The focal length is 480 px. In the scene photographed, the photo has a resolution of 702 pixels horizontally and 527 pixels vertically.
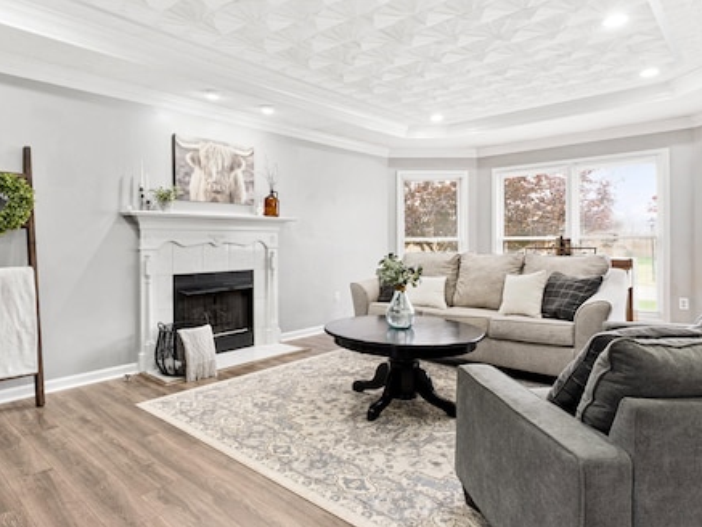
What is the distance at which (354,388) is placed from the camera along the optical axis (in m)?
3.47

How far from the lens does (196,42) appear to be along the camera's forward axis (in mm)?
3358

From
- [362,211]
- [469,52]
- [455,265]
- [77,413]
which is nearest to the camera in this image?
[77,413]

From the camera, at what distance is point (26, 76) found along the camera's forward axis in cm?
328

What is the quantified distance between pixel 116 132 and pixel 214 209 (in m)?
1.12

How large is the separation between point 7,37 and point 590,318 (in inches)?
175

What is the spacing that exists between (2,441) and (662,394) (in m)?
3.11

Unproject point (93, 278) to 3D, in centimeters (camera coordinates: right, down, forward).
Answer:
(-205, 12, 369)

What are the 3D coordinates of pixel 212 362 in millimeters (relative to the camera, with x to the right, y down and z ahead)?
(-1135, 801, 3860)

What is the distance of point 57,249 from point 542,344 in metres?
3.79

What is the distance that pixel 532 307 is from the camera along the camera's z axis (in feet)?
13.8

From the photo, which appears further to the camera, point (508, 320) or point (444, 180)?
point (444, 180)

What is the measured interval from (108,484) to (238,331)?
2.61 meters

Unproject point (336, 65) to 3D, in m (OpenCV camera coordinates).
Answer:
(-0.13, -1.63, 3.91)

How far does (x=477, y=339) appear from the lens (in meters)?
3.03

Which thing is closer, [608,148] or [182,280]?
[182,280]

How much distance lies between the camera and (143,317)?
397 centimetres

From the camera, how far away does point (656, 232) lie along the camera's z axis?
18.4ft

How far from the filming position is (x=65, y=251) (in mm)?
3515

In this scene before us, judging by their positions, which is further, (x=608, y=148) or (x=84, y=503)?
(x=608, y=148)

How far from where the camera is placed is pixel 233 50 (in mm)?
3534

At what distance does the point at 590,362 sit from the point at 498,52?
290cm

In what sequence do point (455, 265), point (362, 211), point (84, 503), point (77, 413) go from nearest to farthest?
point (84, 503), point (77, 413), point (455, 265), point (362, 211)
